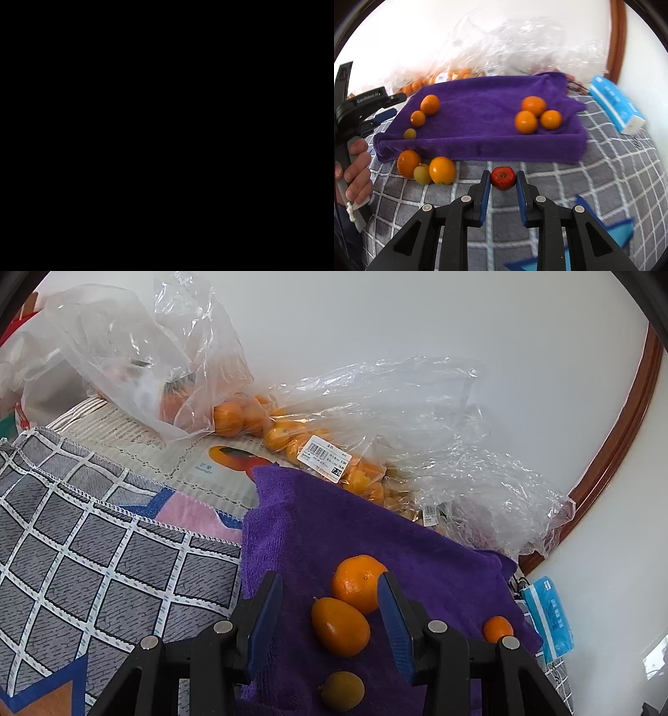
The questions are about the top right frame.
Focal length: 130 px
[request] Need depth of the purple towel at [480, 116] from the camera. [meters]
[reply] 0.220
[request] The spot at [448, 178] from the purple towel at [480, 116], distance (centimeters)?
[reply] 12.3
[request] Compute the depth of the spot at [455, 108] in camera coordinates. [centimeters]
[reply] 24.5
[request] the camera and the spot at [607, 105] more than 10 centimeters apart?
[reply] Yes
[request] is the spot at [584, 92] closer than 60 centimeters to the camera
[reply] Yes
